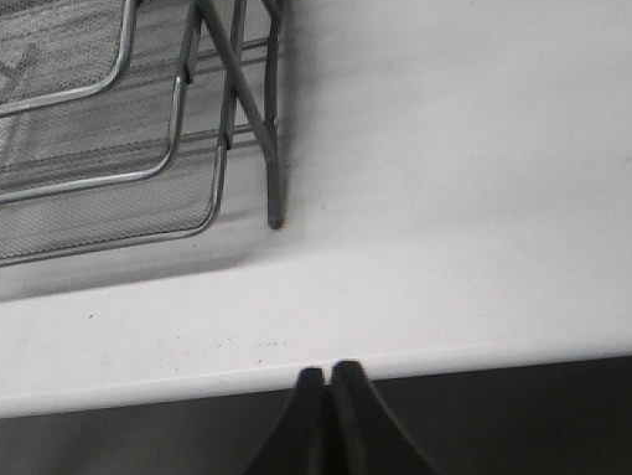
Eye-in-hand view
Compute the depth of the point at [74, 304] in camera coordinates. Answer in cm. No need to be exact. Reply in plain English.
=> About 46 cm.
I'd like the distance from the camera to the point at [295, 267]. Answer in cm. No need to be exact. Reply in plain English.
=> 42 cm from the camera.
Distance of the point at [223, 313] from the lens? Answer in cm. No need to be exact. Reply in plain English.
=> It's 42 cm away.
